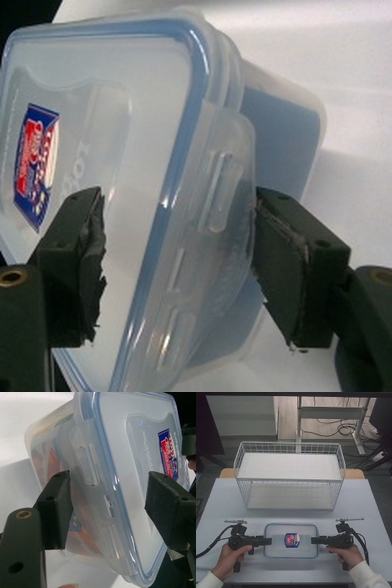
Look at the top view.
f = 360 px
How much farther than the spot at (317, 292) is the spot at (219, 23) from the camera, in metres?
The spot at (219, 23) is farther by 0.162m.

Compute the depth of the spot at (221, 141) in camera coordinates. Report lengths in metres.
The spot at (221, 141) sits about 0.080m away.

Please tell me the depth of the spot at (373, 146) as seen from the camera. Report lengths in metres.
Maybe 0.151m.

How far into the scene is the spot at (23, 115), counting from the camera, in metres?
About 0.207m.

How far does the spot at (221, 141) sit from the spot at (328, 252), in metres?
It's about 0.031m.

